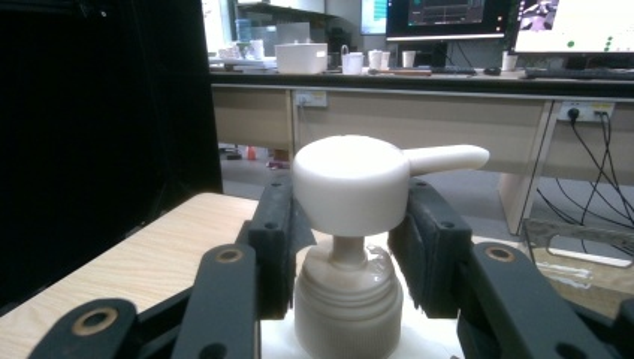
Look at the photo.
Judge whether the spot at (284, 156) lies more than 4 feet away from the camera. -> Yes.
Judge whether the spot at (450, 304) lies more than 0.34 feet away from the camera. -> No.
Judge whether the spot at (115, 57) lies more than 3 feet away from the camera. -> Yes.
Judge whether the spot at (296, 129) lies more than 10 feet away from the camera. -> No.
Judge whether the spot at (322, 66) lies more than 3 feet away from the camera. -> Yes.
Judge whether the spot at (196, 80) lies more than 2.2 feet away from the camera. -> Yes.
Let me know the depth of the spot at (580, 111). Give it in feet. -> 4.1 feet.
